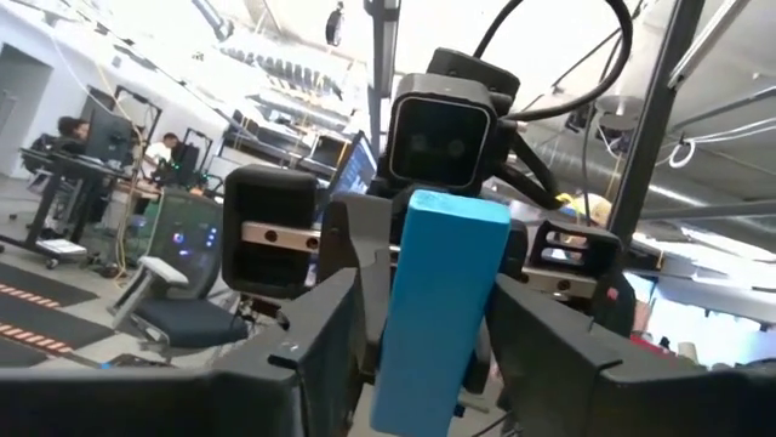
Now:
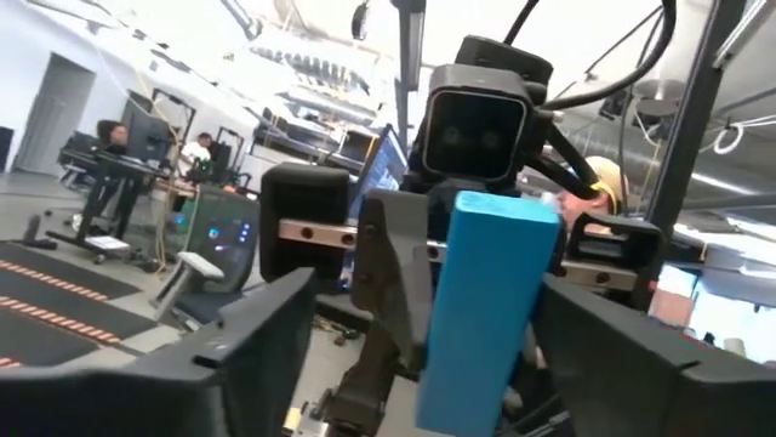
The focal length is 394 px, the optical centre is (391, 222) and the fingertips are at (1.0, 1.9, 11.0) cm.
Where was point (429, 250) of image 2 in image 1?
[392, 255]
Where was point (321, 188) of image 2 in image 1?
[287, 191]
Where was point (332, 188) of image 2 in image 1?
[298, 191]
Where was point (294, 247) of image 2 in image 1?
[257, 250]
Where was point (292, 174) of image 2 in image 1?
[257, 175]
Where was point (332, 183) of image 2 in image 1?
[299, 186]
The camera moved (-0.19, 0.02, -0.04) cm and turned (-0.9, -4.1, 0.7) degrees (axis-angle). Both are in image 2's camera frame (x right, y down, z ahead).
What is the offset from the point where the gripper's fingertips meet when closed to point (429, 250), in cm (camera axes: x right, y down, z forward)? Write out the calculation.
Same point in image 1: (392, 255)
Lens distortion: small
Without the rotation = (392, 255) rotated by (0.9, 4.1, -0.7) degrees = (421, 249)
Disparity in x = 421 - 429 = -8 px, too small to triangulate
Depth by eye ≈ 16.6 cm
Right of the camera = (x - centre x) · depth / focal length = (429 - 391) · 16.6 / 394 = 1.6 cm
Down from the camera = (y - centre y) · depth / focal length = (250 - 222) · 16.6 / 394 = 1.2 cm
Offset = (right, down, depth) - fingertips = (1.6, 1.2, 16.6) - (1.0, 1.9, 11.0) = (0.6, -0.7, 5.6) cm
Between the fingers? no
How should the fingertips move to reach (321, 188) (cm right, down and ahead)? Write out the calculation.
Same point in image 1: (287, 191)
Lens distortion: small
Without the rotation = (287, 191) rotated by (0.9, 4.1, -0.7) degrees = (316, 186)
Disparity in x = 316 - 321 = -5 px, too small to triangulate
Depth by eye ≈ 18.4 cm
Right of the camera = (x - centre x) · depth / focal length = (321 - 391) · 18.4 / 394 = -3.3 cm
Down from the camera = (y - centre y) · depth / focal length = (188 - 222) · 18.4 / 394 = -1.6 cm
Offset = (right, down, depth) - fingertips = (-3.3, -1.6, 18.4) - (1.0, 1.9, 11.0) = (-4.3, -3.5, 7.4) cm
Between the fingers? no
